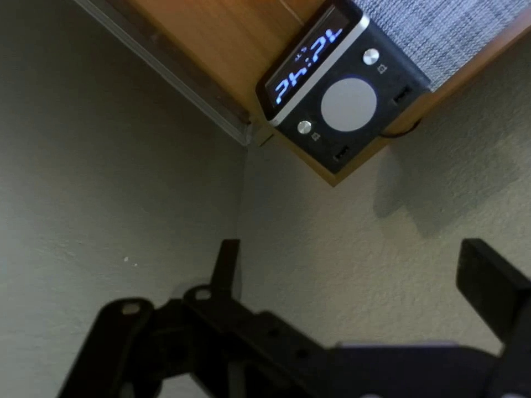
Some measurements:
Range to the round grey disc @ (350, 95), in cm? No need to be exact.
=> about 28 centimeters
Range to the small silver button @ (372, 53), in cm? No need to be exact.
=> about 27 centimeters
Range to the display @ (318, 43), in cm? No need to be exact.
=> about 29 centimeters
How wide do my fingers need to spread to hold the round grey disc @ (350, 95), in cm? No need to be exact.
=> about 4 centimeters
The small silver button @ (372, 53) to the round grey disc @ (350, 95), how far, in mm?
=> about 31 millimeters
